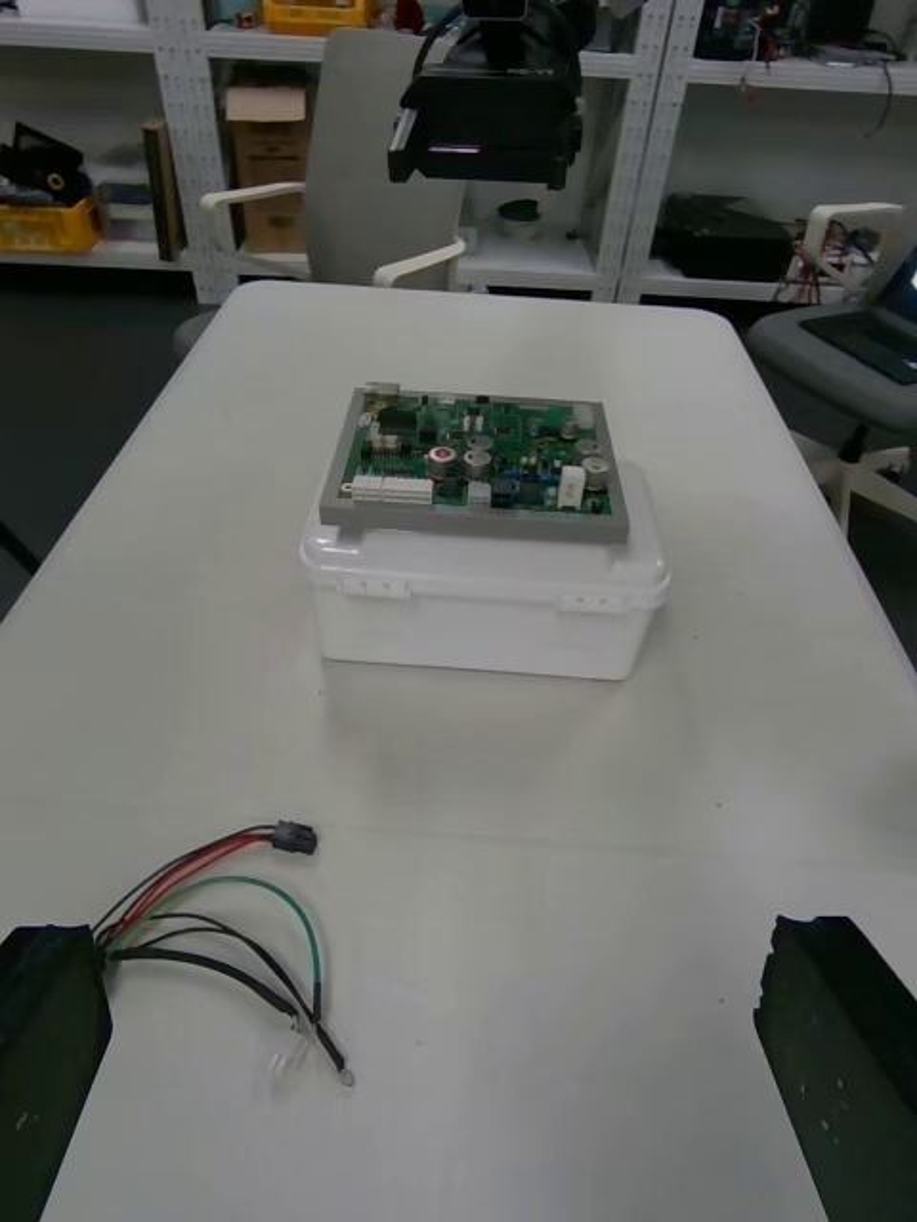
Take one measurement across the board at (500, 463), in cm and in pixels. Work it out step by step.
True size ≈ 19.2 cm
Edges: (336, 453), (616, 471)
Size in pixels = √((616 - 336)² + (471 - 453)²) = 281 px
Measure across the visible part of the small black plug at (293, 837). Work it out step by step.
True size ≈ 2.7 cm
Edges: (272, 835), (315, 839)
Size in pixels = √((315 - 272)² + (839 - 835)²) = 43 px
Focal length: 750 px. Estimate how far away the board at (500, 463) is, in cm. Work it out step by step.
Depth = focal length × true size / size in pixels = 750 × 19.2 / 281 = 51.2 cm
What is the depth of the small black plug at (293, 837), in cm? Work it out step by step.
Depth = focal length × true size / size in pixels = 750 × 2.7 / 43 = 47.1 cm
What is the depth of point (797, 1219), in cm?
33.9
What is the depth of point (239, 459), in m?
0.770
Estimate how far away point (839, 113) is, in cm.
245.6
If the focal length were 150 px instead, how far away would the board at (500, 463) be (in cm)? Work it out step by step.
Depth = focal length × true size / size in pixels = 150 × 19.2 / 281 = 10.2 cm
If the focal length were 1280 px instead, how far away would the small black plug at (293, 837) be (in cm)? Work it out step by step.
Depth = focal length × true size / size in pixels = 1280 × 2.7 / 43 = 80.4 cm
